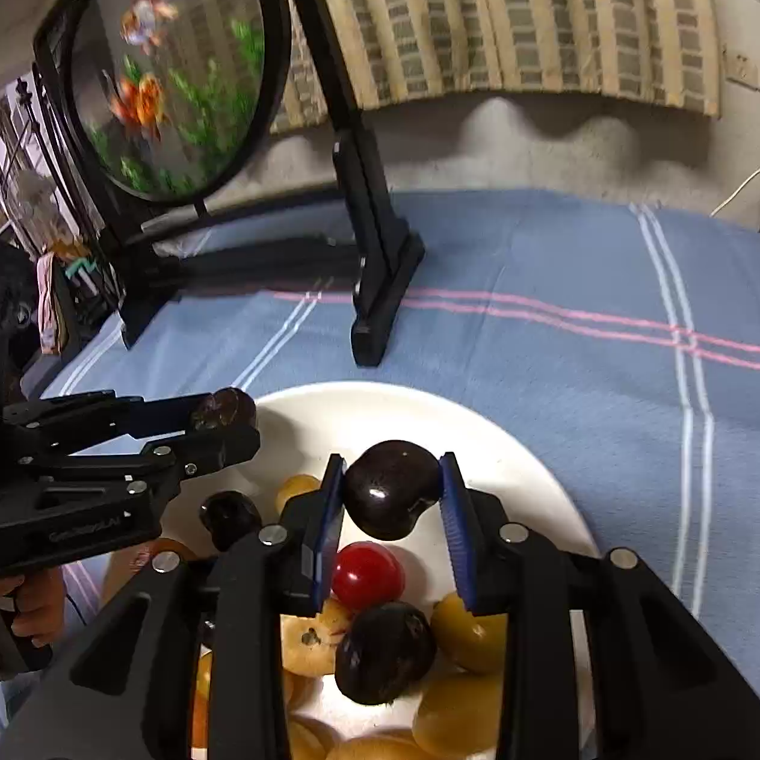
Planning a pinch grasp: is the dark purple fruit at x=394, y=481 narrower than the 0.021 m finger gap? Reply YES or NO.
NO.
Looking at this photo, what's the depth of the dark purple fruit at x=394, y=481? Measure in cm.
Roughly 10.7 cm.
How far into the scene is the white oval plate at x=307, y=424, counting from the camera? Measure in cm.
Roughly 20.5 cm.
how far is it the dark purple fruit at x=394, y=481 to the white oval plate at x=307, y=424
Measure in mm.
Roughly 109 mm.
